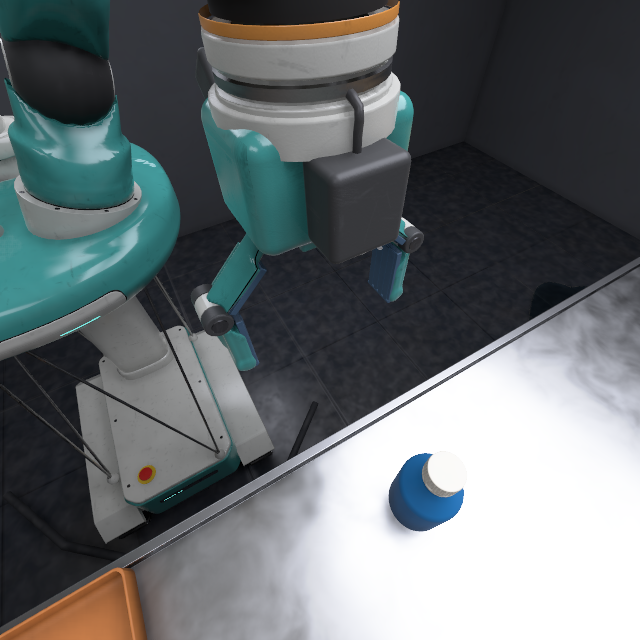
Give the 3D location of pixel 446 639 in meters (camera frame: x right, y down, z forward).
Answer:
(0.116, 0.292, 0.311)

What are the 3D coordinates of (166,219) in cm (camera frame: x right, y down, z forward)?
(-24.7, -16.2, 54.7)

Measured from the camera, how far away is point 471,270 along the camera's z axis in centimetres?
165.9

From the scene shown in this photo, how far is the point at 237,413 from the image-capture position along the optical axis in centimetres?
108.0

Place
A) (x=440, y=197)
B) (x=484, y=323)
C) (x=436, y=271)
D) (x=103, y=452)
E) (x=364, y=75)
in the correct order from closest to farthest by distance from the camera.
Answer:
(x=364, y=75), (x=103, y=452), (x=484, y=323), (x=436, y=271), (x=440, y=197)

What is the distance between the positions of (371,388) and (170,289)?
1.050 m

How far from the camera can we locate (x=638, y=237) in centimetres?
177.0

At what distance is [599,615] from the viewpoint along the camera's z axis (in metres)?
0.319

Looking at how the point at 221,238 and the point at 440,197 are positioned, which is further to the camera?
the point at 440,197

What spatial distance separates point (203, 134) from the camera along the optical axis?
5.137 ft

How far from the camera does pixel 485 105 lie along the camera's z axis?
220.3cm

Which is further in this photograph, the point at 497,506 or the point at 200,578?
the point at 497,506

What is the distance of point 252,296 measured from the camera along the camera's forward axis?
1.587m

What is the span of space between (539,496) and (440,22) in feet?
7.368

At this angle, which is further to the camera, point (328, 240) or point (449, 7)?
point (449, 7)

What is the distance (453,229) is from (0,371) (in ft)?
7.171

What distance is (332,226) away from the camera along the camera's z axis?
116mm

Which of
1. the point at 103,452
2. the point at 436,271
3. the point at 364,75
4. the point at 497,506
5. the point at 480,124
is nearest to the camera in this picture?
the point at 364,75

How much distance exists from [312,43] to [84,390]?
1348 millimetres

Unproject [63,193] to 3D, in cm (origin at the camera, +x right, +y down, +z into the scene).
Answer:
(-33.4, -16.5, 44.3)

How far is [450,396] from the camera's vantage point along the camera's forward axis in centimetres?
45.5

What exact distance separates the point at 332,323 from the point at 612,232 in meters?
1.610

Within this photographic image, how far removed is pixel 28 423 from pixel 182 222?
1114mm
